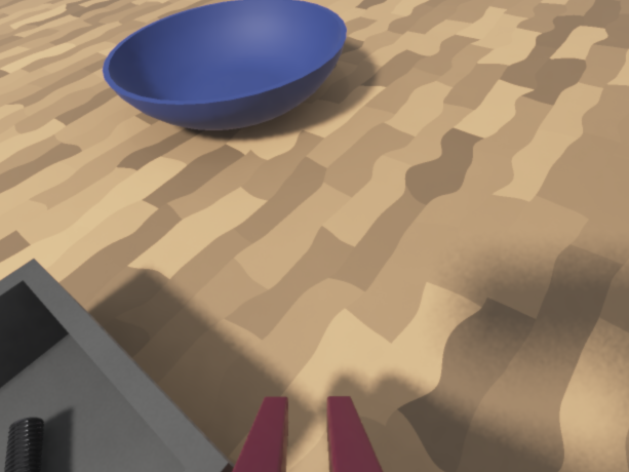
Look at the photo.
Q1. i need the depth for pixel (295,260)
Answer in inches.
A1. 5.9 inches

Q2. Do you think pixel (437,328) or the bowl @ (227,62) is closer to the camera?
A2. Pixel (437,328)

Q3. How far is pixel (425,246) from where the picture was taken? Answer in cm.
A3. 14.8 centimetres

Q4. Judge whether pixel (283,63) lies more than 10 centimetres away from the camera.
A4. Yes

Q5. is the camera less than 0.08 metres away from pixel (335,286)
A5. No

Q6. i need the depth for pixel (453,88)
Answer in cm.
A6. 22.1 centimetres

